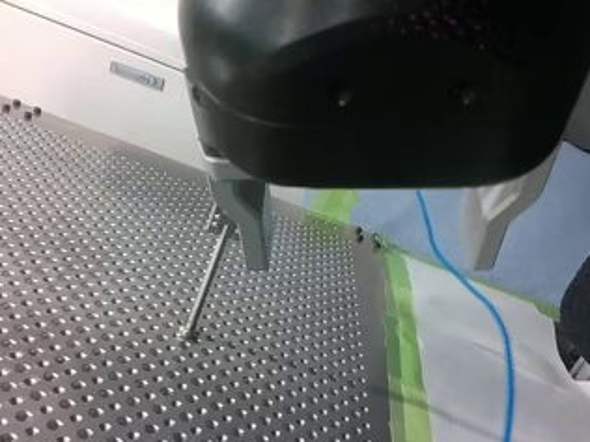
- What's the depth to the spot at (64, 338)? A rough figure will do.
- 0.45 meters
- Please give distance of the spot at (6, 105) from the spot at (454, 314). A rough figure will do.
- 0.68 meters
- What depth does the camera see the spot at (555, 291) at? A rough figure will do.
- 1.00 meters
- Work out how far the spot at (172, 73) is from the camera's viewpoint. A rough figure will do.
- 1.26 meters
